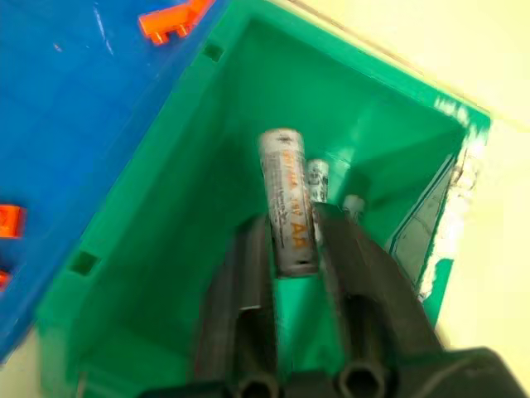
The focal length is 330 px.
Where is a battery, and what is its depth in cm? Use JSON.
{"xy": [280, 144], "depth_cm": 10.9}
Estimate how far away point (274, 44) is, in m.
0.14
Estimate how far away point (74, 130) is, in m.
0.18
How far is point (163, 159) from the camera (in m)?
0.11
